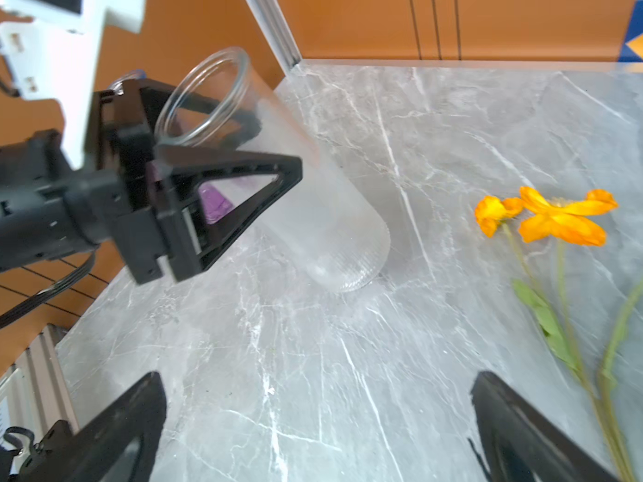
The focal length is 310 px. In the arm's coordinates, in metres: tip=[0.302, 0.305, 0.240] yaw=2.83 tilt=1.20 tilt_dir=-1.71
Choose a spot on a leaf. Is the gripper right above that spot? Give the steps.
Leaf: at (546, 317)
Spot straight below the gripper: (429, 448)
Offset right in the picture ≈ 0.113 m
Offset up in the picture ≈ 0.073 m
Picture right, in the arm's axes = (cos(yaw), sin(yaw)) = (cos(2.83), sin(2.83)) = (-0.952, 0.307)
Picture up, in the arm's axes = (-sin(yaw), cos(yaw)) = (-0.307, -0.952)
Move = offset right × picture right + offset up × picture up = 0.113 × (-0.952, 0.307) + 0.073 × (-0.307, -0.952) = (-0.130, -0.035) m
Goal = tip + move = (0.302, 0.305) + (-0.130, -0.035) = (0.172, 0.270) m
Distance to move = √((-0.130)² + (-0.035)²) = 0.135 m
Lined up (within 0.02 m)? 0.135 ≥ 0.02, so no
